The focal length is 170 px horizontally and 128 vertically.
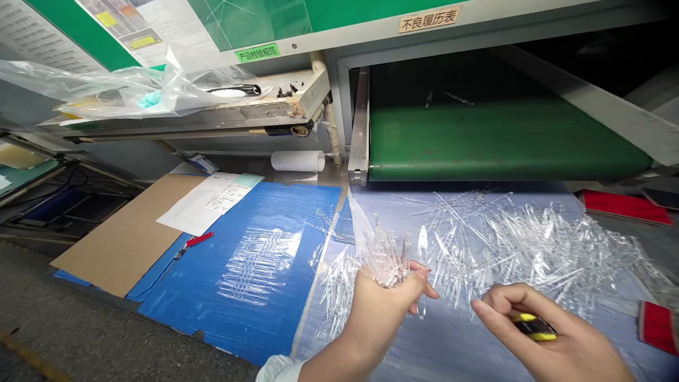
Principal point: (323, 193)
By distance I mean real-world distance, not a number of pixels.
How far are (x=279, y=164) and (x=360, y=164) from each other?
30.3 centimetres

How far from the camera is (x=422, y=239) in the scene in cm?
20.1

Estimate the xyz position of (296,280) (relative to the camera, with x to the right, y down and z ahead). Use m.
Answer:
(-0.057, 0.249, 0.359)

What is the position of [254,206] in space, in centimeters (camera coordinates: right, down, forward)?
(-21.4, 5.5, 52.5)

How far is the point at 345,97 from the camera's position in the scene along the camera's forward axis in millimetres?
410

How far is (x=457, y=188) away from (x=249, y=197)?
607 mm

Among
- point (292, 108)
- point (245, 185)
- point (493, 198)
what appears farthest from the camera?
point (245, 185)

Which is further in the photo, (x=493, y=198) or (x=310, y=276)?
(x=493, y=198)

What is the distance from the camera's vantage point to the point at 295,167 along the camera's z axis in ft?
1.764

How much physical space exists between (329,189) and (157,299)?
0.544 meters

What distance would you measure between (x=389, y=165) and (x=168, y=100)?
1.285 feet

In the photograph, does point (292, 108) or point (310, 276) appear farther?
point (310, 276)

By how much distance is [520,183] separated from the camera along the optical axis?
407mm

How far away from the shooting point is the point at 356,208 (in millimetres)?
441

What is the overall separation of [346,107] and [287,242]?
0.483 meters

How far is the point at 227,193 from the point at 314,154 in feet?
1.151

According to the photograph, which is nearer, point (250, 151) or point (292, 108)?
point (292, 108)

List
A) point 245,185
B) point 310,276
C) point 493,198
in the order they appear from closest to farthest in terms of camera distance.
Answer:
point 310,276 < point 493,198 < point 245,185

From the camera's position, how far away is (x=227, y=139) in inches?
26.44

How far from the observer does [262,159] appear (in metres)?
0.653

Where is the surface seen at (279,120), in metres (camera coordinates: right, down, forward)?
(-0.070, -0.154, 0.269)

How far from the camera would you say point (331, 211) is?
0.455 metres

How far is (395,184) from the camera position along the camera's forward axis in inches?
18.45
